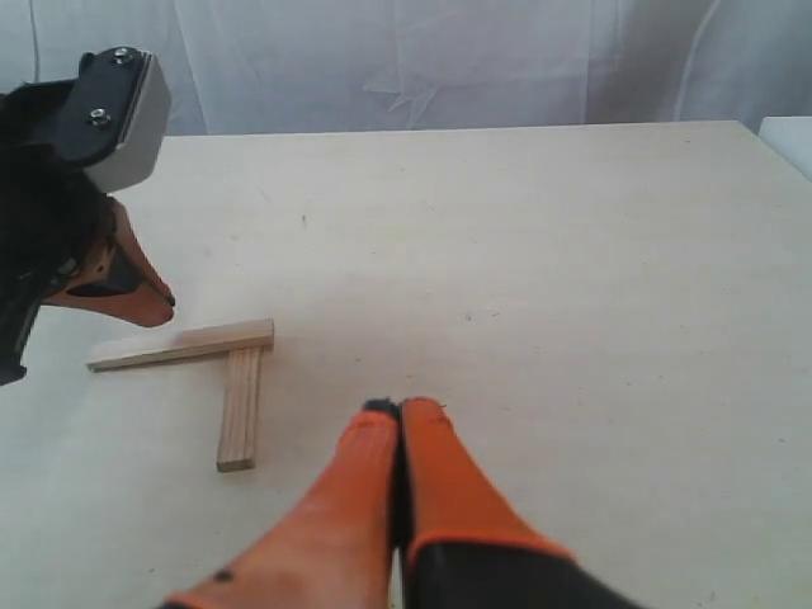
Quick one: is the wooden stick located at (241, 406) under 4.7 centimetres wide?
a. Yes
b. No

a

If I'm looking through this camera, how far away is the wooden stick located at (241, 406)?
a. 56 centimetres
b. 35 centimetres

b

